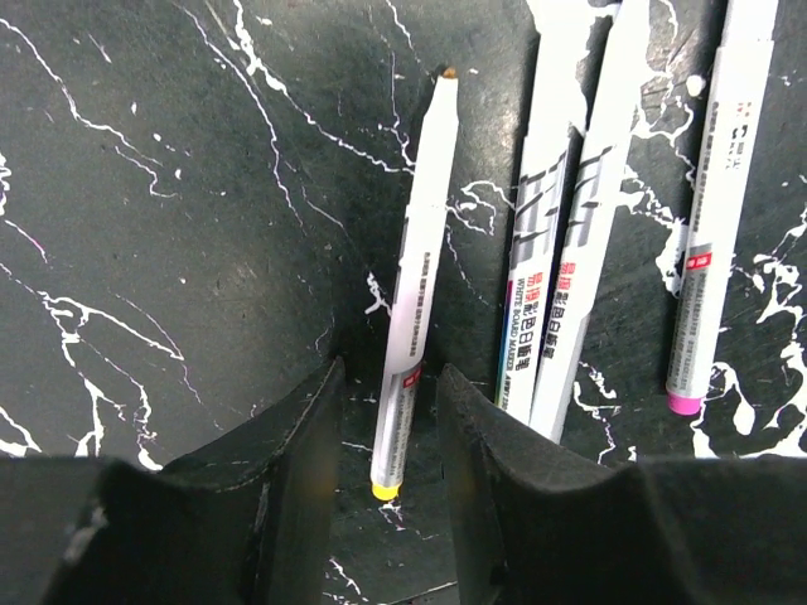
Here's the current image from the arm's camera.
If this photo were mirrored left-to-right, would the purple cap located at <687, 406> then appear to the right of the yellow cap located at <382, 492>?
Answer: no
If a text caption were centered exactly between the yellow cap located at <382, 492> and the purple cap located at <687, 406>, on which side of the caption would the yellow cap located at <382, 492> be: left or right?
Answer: left
